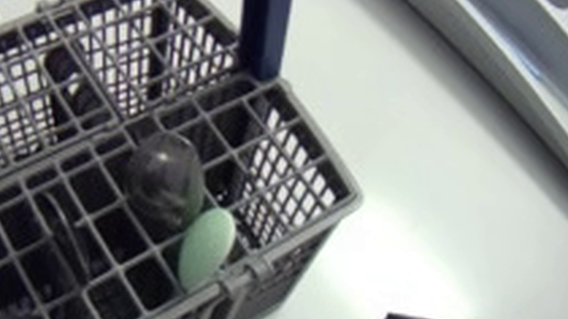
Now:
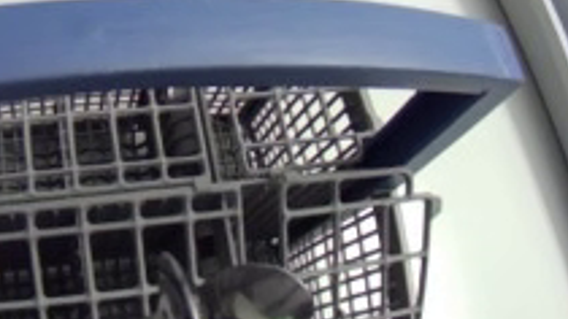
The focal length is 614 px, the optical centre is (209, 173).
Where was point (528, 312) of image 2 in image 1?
[492, 204]
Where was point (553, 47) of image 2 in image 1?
out of view
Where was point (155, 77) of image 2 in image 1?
out of view
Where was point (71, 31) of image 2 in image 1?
out of view
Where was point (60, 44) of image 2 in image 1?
out of view
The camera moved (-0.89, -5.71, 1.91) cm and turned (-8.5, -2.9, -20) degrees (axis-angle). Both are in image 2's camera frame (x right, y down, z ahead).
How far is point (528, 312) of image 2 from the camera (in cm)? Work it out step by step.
Match in image 1: (492, 204)
Lens distortion: too large to triangulate
Depth ≈ 35.1 cm
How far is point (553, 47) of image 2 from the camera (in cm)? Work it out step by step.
Match in image 1: out of view, so can't triangulate
Depth ≈ 37.1 cm
